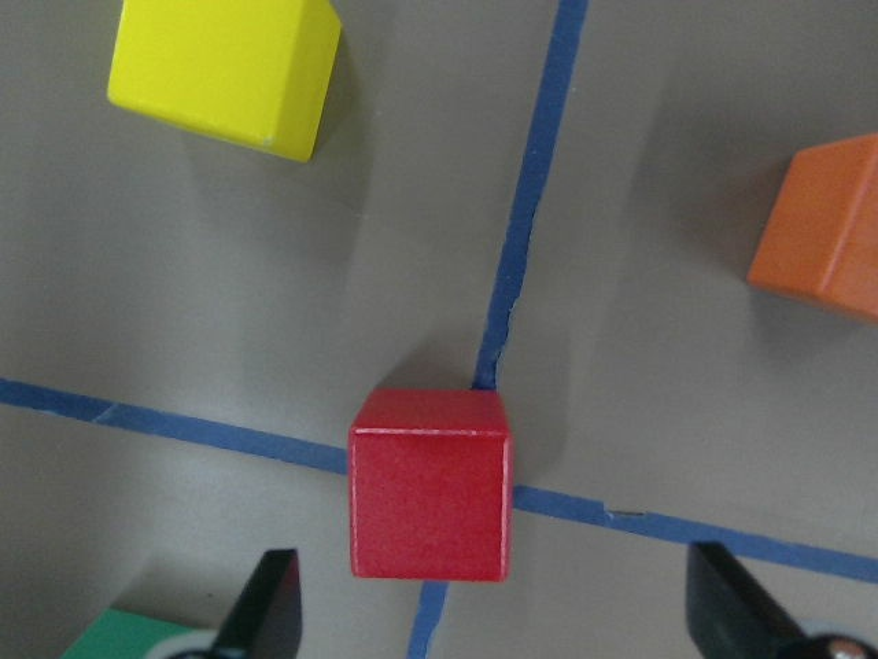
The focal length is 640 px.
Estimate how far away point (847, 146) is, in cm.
18.7
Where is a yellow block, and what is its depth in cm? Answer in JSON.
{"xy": [236, 72], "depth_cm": 17.5}
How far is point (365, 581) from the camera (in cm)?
25.1
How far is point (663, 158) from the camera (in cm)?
22.3
